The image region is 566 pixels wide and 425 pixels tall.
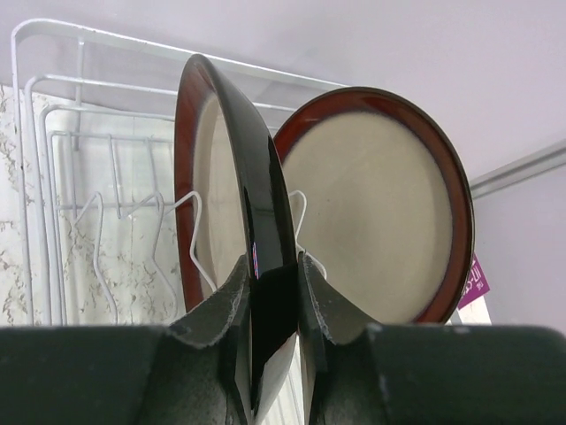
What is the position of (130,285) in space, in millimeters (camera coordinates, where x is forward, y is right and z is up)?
(277, -122, -58)

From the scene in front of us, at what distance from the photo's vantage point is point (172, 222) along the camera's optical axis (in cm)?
31.4

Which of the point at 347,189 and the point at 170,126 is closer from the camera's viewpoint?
the point at 347,189

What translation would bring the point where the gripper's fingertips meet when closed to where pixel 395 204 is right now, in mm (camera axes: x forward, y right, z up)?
(86, 80, 27)

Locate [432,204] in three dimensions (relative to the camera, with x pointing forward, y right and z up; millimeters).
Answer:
(216, 95, 6)

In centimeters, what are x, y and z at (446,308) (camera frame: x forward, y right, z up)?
(20.5, 9.8, -5.7)

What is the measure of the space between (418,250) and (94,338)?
21.6cm

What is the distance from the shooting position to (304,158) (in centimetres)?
29.7

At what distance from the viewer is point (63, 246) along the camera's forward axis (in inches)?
10.28

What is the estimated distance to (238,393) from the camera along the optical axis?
6.4cm

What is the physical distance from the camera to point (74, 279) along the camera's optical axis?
0.846ft

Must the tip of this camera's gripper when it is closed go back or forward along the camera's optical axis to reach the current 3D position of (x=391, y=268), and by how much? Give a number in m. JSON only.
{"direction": "forward", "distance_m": 0.084}

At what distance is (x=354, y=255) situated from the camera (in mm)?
256

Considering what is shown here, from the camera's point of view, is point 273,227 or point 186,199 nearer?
point 273,227

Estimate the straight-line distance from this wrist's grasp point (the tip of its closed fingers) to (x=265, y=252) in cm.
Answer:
3.6

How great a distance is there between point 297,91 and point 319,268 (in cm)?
16.9

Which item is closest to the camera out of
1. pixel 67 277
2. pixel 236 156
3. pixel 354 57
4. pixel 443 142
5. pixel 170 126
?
pixel 236 156

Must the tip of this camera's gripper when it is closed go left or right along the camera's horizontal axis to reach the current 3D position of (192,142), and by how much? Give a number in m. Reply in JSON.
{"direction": "left", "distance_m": 0.063}

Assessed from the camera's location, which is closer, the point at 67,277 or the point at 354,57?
the point at 67,277

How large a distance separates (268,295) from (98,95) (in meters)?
0.280

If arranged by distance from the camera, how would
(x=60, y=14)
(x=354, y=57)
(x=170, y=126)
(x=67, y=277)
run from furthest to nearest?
(x=170, y=126) > (x=354, y=57) > (x=67, y=277) > (x=60, y=14)

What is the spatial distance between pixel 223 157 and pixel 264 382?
0.504ft

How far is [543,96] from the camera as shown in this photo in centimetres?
39.6

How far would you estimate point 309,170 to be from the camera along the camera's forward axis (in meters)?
0.293

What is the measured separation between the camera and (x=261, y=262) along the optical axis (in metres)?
0.112

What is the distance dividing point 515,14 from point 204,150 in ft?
0.894

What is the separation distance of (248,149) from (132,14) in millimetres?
187
